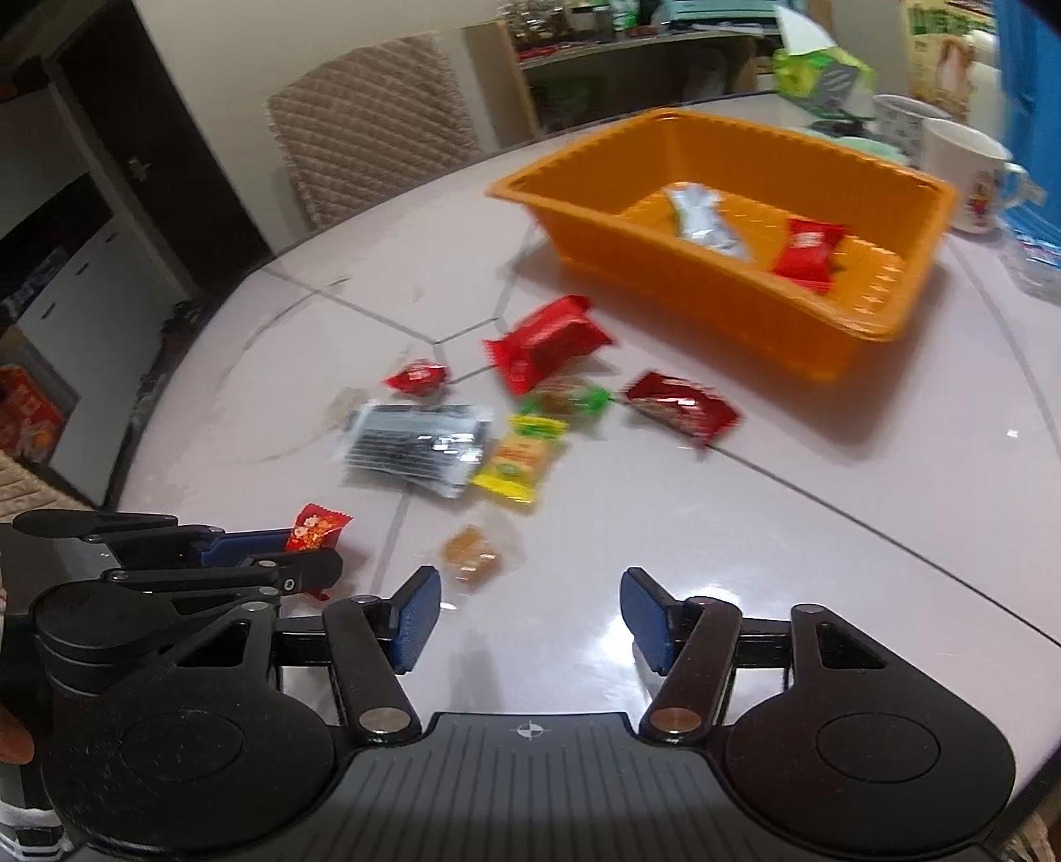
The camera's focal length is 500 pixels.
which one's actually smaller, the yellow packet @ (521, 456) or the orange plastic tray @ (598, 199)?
the yellow packet
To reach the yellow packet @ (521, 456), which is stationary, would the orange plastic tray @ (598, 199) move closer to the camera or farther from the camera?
closer
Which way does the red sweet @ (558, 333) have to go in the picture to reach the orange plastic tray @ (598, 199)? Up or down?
up
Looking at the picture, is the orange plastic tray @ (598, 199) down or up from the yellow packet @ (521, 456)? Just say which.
up
